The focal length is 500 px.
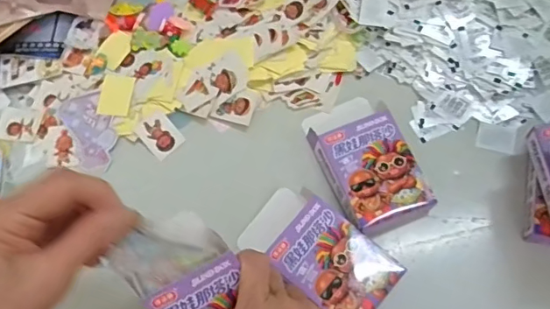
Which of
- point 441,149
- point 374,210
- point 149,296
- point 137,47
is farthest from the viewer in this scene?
point 137,47

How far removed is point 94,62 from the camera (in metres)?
0.48

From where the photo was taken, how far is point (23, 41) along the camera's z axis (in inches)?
19.45

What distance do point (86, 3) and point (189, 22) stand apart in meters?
0.10

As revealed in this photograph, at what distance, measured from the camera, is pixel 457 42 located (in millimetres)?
444

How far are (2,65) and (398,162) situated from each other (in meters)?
0.39

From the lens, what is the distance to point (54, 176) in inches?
10.50

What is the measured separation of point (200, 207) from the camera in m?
0.45

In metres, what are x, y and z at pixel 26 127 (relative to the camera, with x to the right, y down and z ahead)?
(-0.232, -0.025, 0.468)

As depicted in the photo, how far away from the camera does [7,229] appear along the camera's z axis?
0.819ft

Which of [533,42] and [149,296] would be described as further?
[533,42]

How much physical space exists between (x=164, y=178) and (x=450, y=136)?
0.26m

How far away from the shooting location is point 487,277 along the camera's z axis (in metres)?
0.39

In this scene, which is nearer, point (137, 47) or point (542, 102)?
point (542, 102)

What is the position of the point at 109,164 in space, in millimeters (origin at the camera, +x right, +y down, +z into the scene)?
(-150, 9, 449)

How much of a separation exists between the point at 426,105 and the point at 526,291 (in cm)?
17.4

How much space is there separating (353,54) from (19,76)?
320 millimetres

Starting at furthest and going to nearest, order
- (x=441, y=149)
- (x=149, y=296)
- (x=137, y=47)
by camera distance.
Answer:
1. (x=137, y=47)
2. (x=441, y=149)
3. (x=149, y=296)

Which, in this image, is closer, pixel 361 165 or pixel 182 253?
pixel 182 253

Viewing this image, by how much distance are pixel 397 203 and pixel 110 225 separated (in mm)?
217

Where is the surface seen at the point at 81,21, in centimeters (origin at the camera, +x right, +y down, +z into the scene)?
(-19.1, -13.2, 49.9)

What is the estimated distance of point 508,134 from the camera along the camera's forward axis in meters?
0.43

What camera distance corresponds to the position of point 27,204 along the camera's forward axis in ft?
0.84
